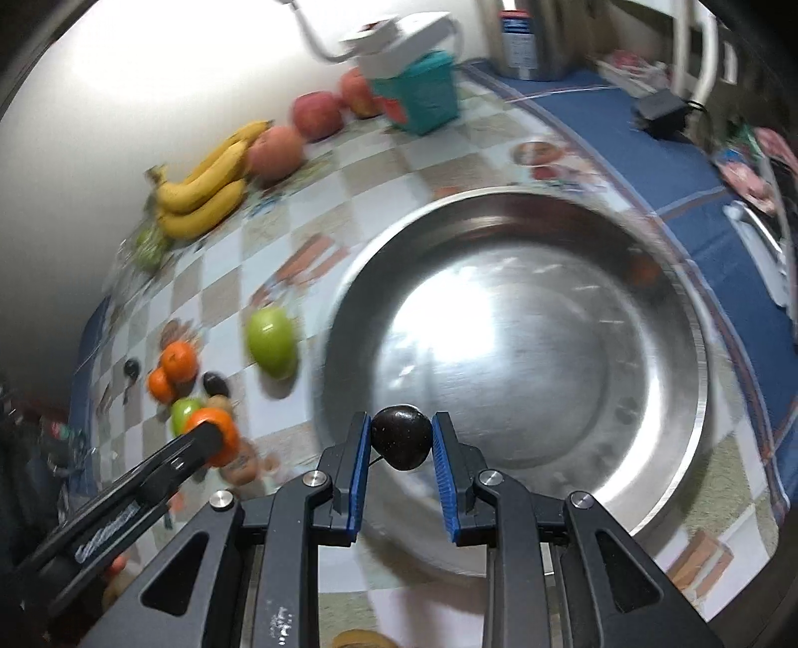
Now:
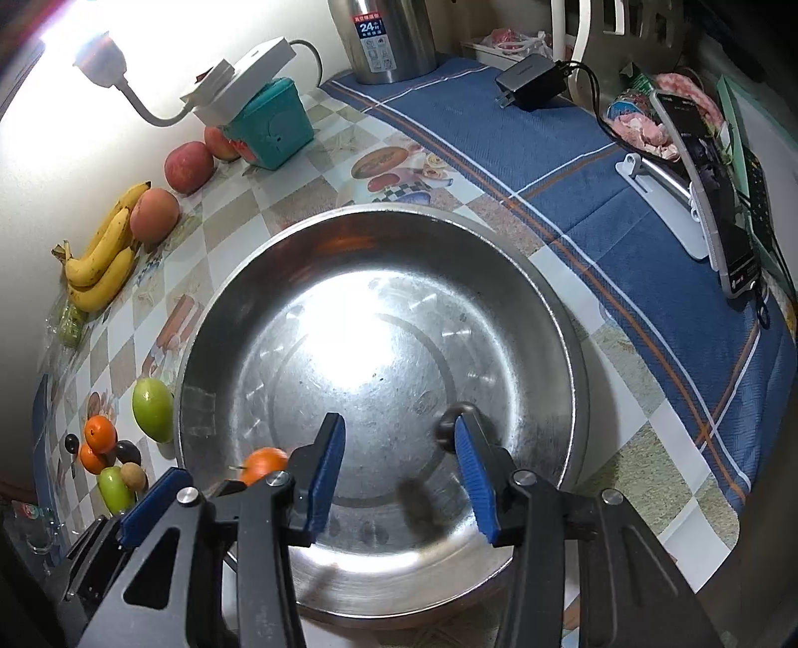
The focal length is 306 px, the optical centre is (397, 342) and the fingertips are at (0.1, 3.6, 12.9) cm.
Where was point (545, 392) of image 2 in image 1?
[677, 383]
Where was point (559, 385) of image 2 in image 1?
[689, 380]
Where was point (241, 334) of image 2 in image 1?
[398, 281]
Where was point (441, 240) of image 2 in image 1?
[607, 239]
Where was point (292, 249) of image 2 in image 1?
[466, 212]
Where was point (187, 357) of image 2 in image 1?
[343, 293]
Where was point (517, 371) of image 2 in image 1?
[657, 362]
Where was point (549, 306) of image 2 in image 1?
[691, 315]
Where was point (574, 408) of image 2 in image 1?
[701, 402]
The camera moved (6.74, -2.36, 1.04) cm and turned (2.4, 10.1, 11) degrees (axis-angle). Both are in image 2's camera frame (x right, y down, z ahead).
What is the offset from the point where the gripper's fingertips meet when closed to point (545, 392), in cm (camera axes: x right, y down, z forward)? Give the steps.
In image 1: (677, 383)
Lens distortion: too large to triangulate
Estimated depth ≈ 13.3 cm
Right of the camera ≈ 7.1 cm
Down from the camera ≈ 2.4 cm
From the fingertips = (right, down, depth) − fingertips = (7.1, 2.4, 13.3) − (0.1, 3.6, 12.9) = (7.0, -1.2, 0.4) cm
Between the fingers? no
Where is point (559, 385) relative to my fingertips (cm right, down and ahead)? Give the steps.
In image 1: (689, 380)
Lens distortion: too large to triangulate
Estimated depth ≈ 12.4 cm
Right of the camera ≈ 7.3 cm
Down from the camera ≈ 1.9 cm
From the fingertips = (right, down, depth) − fingertips = (7.3, 1.9, 12.4) − (0.1, 3.6, 12.9) = (7.2, -1.7, -0.5) cm
Between the fingers? no
